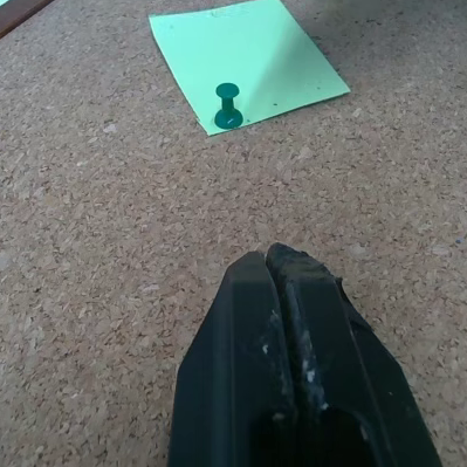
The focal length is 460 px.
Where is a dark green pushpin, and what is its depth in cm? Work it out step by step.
Pixel: (227, 107)
Endpoints: (228, 83), (228, 129)
Apparent size = 129 - 83 = 46 px
Physical size ≈ 1.4 cm
Depth = focal length * physical size / apparent size = 460 * 1.4 / 46 = 14.0 cm
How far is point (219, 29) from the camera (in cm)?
18.1
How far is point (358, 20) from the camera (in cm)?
18.0
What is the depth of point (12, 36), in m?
0.191
